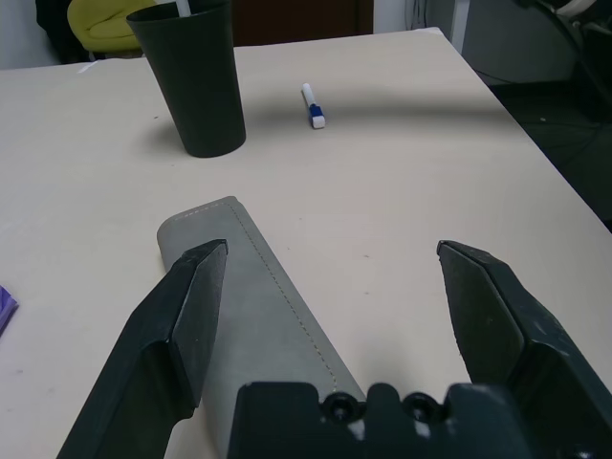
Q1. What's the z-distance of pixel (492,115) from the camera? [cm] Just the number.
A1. 34.8

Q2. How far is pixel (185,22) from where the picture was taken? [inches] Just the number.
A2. 10.4

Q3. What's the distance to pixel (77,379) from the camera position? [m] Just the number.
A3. 0.186

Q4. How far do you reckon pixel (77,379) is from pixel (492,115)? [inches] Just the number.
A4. 14.8

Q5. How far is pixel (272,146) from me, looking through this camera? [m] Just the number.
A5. 0.347

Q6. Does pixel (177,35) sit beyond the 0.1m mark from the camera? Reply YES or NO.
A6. YES

